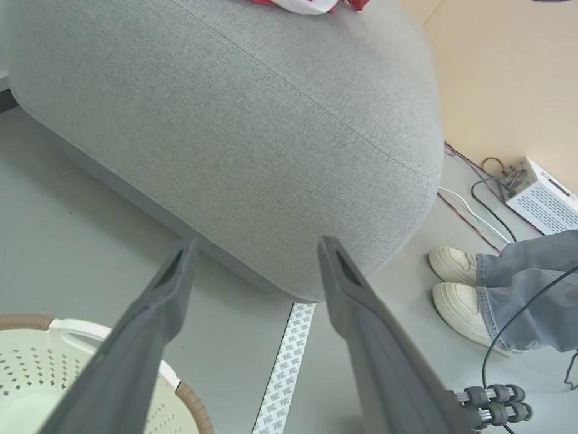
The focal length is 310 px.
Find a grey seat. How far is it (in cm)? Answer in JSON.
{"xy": [244, 110], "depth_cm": 31.0}
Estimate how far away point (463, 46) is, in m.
1.087
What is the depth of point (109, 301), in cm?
41.9
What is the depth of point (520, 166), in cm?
124.7
